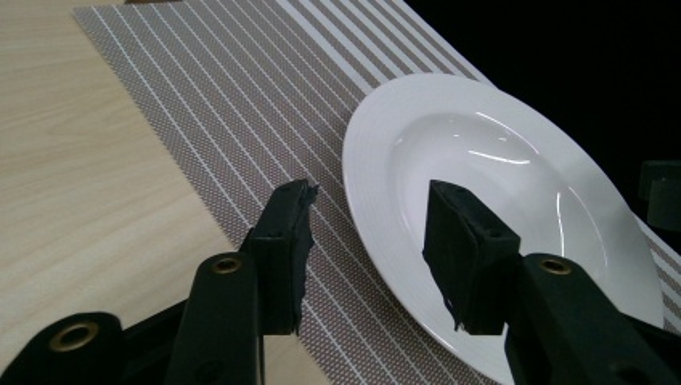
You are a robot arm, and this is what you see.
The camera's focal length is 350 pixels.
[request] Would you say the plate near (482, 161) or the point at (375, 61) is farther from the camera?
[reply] the point at (375, 61)
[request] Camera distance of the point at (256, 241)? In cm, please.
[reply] 7.4 centimetres
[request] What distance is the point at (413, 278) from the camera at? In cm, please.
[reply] 16.5 centimetres
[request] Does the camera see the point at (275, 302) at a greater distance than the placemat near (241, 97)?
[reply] nope
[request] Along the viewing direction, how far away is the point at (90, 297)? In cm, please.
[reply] 14.9 centimetres
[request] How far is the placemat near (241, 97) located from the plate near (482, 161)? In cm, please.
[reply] 18.2 centimetres
